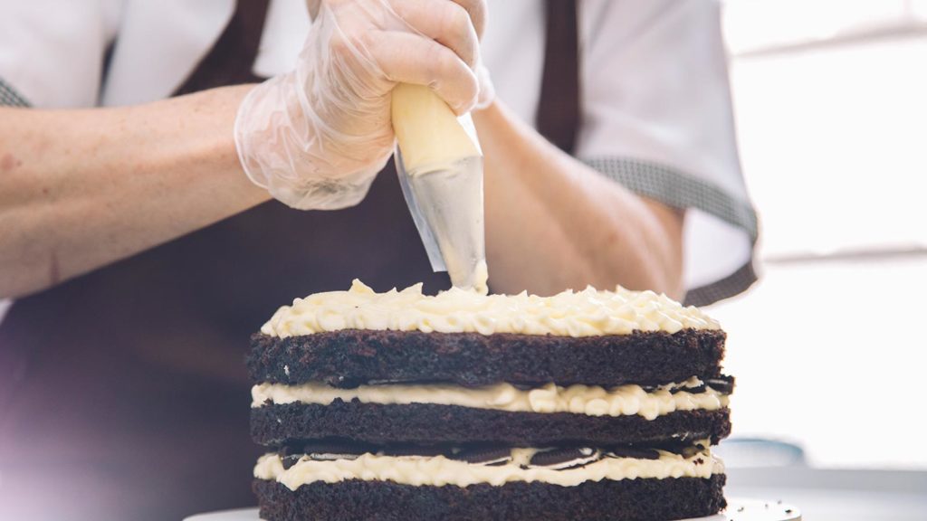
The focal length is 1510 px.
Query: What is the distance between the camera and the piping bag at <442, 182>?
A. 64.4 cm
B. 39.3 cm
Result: A
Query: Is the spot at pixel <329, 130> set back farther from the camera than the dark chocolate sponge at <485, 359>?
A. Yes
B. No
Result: A
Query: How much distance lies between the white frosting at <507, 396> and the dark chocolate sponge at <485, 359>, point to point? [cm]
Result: 1.8 cm
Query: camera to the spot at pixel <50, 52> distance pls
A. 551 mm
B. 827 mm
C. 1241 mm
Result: B
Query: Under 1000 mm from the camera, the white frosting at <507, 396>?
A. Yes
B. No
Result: A
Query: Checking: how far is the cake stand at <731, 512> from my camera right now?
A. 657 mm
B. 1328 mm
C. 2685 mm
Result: A
